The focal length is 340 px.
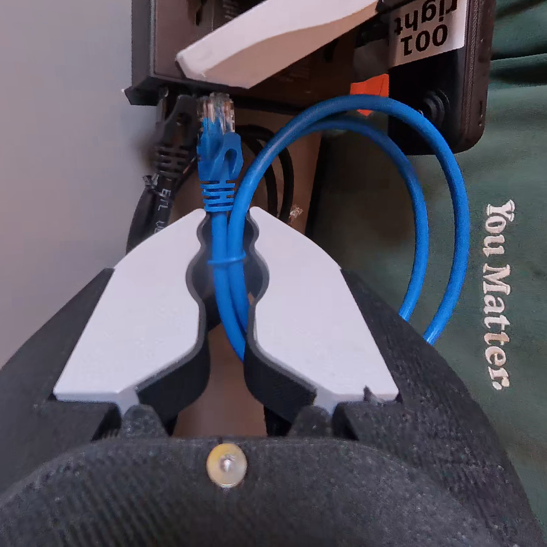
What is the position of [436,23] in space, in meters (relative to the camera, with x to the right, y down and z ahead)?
(0.078, -0.124, 0.163)

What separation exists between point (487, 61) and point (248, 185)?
14.3 centimetres

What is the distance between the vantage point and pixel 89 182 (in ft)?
0.42

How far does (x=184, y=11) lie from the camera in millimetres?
91

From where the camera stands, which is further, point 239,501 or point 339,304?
point 339,304

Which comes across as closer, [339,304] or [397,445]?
[397,445]

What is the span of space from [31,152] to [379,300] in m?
0.13

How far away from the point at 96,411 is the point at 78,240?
95 mm

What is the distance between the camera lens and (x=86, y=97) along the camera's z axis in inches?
4.75

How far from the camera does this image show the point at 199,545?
0.05 m

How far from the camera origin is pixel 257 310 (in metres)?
0.08

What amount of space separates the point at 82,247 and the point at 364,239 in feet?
0.68

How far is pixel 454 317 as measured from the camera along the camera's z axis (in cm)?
25.9

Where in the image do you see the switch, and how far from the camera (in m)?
(171, 8), 0.088 m

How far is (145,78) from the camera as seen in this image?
0.09 m

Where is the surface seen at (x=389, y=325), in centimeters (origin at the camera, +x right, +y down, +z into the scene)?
(2.6, 1.1, 8.4)

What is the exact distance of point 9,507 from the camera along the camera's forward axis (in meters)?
0.04
